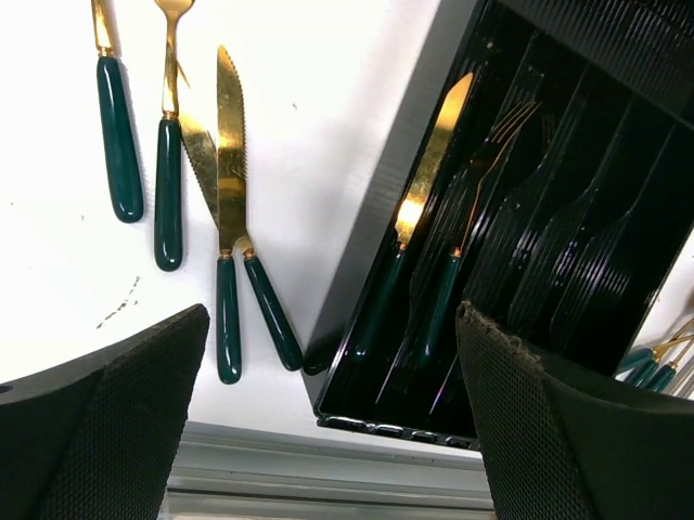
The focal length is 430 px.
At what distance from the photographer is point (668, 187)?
30.7 cm

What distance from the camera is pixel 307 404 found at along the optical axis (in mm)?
300

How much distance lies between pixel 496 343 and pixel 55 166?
0.230 m

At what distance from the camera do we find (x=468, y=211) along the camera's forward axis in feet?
0.931

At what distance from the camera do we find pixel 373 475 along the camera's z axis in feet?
1.167

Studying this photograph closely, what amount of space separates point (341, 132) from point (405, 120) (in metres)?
0.038

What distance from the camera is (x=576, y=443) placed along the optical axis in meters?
0.069

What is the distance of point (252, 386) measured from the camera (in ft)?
0.932

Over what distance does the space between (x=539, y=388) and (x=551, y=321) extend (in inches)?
11.09

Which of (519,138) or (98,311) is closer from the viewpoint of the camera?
(98,311)

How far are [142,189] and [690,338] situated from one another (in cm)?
46.1

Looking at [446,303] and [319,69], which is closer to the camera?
[319,69]

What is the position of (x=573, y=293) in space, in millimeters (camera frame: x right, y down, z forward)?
(177, 23, 332)

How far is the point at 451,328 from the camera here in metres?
0.303

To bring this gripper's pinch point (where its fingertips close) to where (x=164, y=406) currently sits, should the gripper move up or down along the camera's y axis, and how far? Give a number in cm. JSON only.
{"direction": "down", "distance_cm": 2.1}

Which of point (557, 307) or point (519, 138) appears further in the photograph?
point (557, 307)

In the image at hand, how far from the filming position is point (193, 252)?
0.819ft

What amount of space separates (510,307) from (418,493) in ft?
0.610

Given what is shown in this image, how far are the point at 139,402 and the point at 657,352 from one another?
1.420ft

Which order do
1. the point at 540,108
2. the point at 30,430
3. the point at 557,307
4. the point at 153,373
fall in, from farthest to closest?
the point at 557,307
the point at 540,108
the point at 153,373
the point at 30,430

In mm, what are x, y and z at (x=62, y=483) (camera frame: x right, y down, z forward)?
(-49, 38, 73)

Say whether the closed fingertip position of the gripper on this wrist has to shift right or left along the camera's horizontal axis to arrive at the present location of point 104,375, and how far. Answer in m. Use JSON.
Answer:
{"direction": "left", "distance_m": 0.043}

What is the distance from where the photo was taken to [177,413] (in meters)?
0.121

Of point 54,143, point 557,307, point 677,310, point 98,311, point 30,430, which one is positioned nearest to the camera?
point 30,430

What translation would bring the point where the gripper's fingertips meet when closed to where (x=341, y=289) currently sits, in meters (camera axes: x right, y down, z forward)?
(0.002, -0.001, 0.111)

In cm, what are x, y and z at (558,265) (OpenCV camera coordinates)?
(16.0, 0.1, 32.1)

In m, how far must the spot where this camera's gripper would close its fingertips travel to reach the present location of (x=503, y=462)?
0.072
